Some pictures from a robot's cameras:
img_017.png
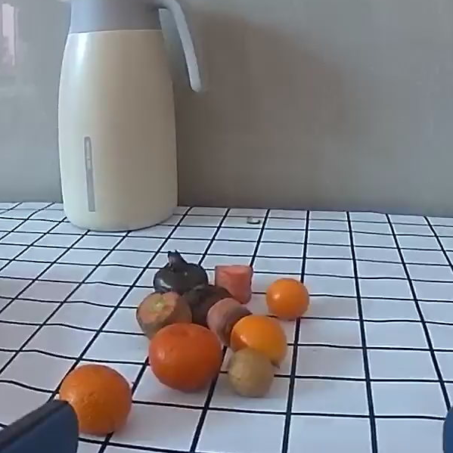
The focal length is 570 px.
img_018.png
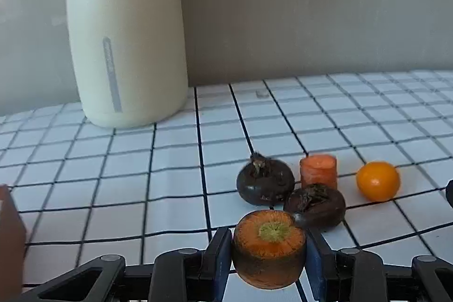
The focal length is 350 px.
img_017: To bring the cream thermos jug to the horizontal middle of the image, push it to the right.
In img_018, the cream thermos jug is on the left.
